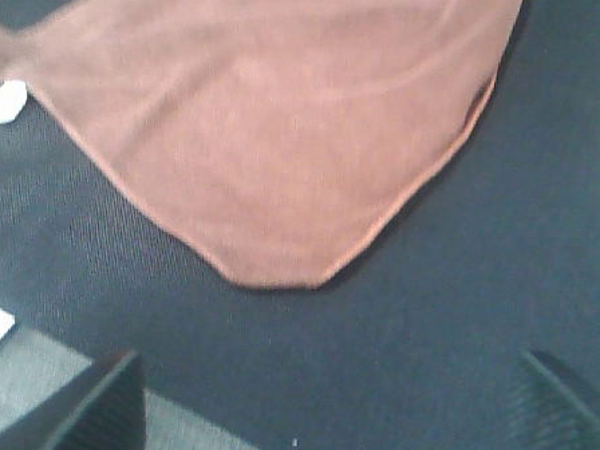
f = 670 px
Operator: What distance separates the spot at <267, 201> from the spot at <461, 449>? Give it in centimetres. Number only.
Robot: 18.0
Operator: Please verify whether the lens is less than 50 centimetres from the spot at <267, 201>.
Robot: Yes
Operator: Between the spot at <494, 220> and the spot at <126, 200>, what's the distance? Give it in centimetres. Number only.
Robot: 22.6
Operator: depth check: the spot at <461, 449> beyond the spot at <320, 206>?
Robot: No
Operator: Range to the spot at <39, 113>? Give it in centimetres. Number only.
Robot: 46.0
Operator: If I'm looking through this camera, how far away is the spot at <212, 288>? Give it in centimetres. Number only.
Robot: 38.6
